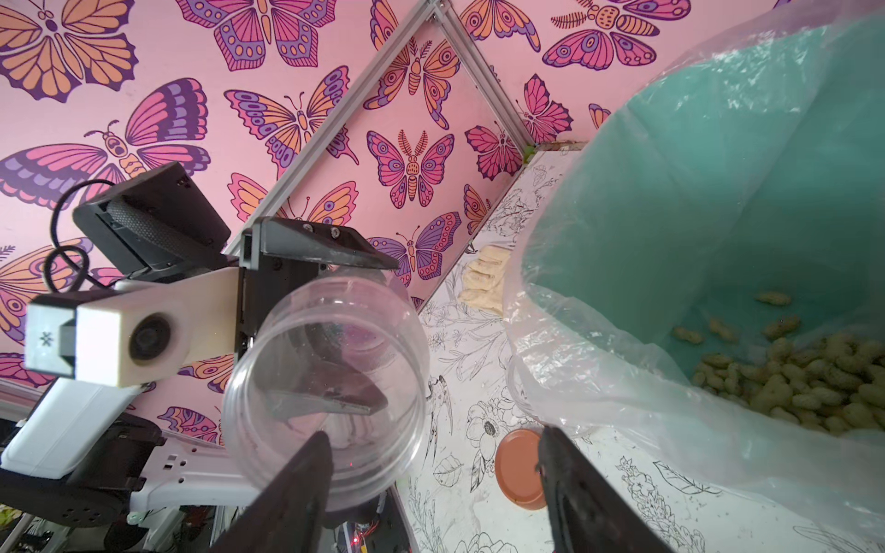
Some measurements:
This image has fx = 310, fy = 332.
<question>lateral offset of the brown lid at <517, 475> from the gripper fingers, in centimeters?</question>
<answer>right by 10.3</answer>
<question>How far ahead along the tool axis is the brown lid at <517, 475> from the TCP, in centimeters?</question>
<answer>18.3</answer>
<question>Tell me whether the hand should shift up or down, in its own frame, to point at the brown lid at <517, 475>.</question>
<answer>down</answer>
